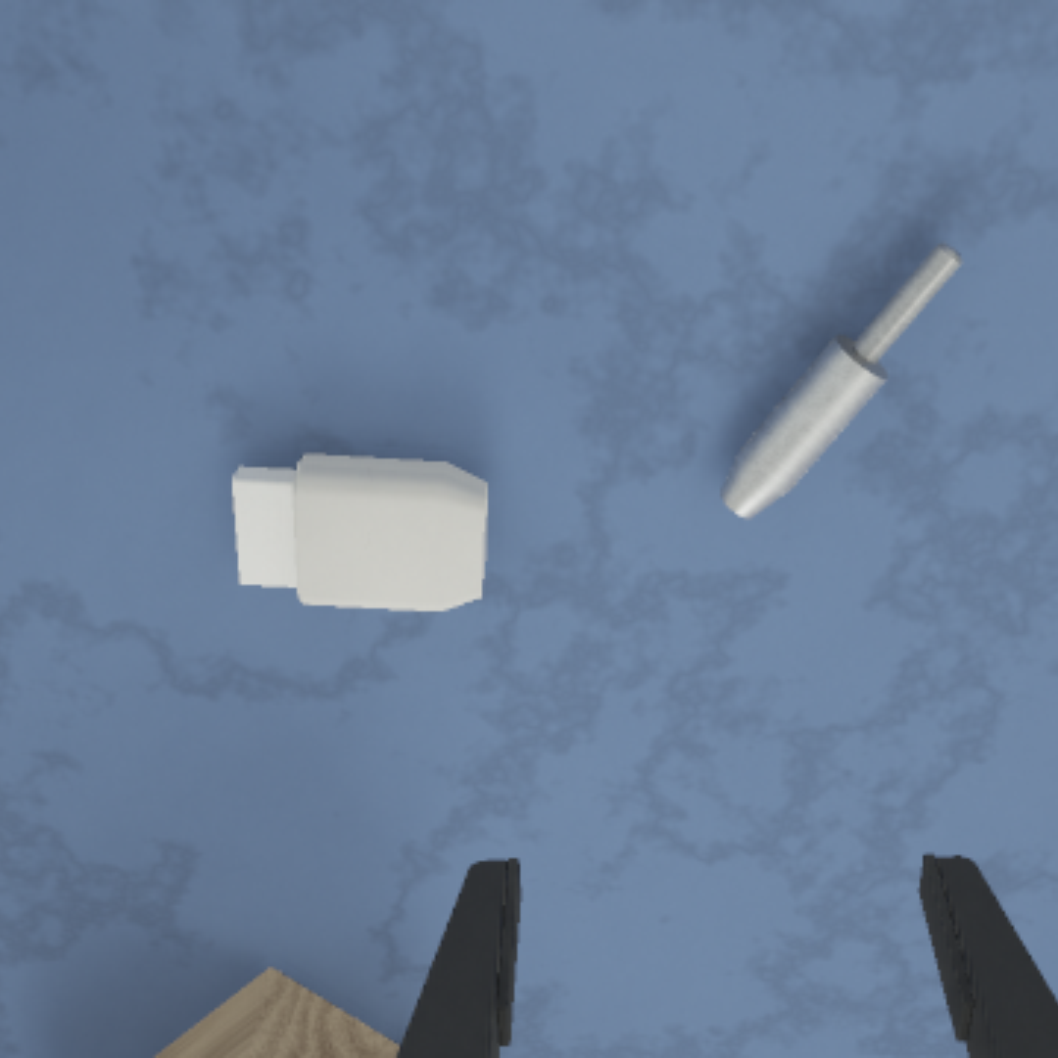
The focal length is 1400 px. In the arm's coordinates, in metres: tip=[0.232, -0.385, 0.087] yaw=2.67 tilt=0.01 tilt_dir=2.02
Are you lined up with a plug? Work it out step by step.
Plug: pixel (827, 395)
Going straight down, the gripper lands at: (684, 526)
Error right in the image ~ 0.019 m
Error up in the image ~ 0.025 m
Image right, in the arm's axes = (cos(yaw), sin(yaw)) = (cos(2.67), sin(2.67)) = (-0.891, 0.454)
Image up, in the arm's axes = (-sin(yaw), cos(yaw)) = (-0.454, -0.891)
Move = error right * image right + error up * image up = 0.019 * (-0.891, 0.454) + 0.025 * (-0.454, -0.891) = (-0.028, -0.014) m
Target = tip + move = (0.232, -0.385) + (-0.028, -0.014) = (0.204, -0.399) m
Length of the move = sqrt((-0.028)**2 + (-0.014)**2) = 0.031 m
Lined up (within 0.02 m)? 0.031 >= 0.02, so no
